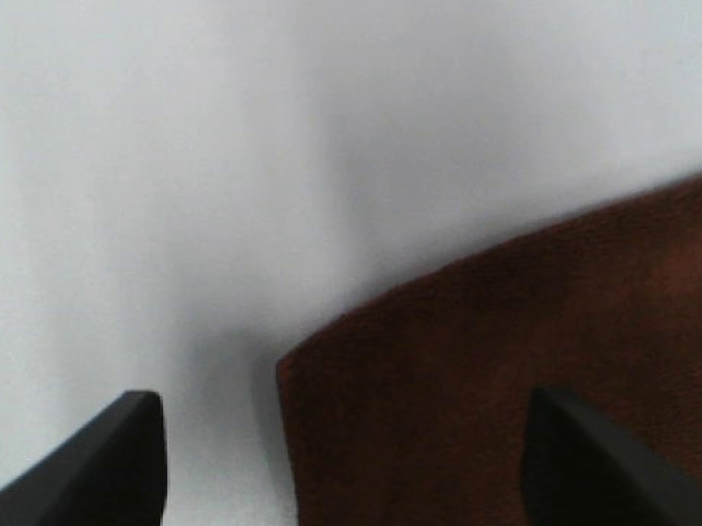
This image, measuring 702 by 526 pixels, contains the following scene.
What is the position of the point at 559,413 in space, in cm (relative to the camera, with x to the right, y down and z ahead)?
(3.1, 2.2, 10.6)

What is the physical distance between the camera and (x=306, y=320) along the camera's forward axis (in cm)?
17.7

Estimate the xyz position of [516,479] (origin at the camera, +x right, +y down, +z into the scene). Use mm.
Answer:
(40, 53, 173)

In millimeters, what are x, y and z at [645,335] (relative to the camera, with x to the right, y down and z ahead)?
(72, 18, 175)

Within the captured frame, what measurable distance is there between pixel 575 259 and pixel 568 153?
0.027 metres

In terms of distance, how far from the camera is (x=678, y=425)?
0.569ft

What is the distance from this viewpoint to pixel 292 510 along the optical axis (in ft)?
0.573

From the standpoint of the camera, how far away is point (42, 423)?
175mm

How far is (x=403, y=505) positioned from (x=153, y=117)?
115 millimetres

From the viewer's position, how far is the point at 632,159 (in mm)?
180

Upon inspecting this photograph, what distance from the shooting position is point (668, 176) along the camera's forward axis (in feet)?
0.590

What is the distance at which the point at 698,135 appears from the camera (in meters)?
0.180

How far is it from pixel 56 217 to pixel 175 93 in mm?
43

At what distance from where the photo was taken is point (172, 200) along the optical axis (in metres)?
0.179

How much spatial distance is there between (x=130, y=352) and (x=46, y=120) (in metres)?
0.063

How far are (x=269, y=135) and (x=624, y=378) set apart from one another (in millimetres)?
106

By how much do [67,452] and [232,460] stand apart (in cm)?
8.5

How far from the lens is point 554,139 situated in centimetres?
18.0
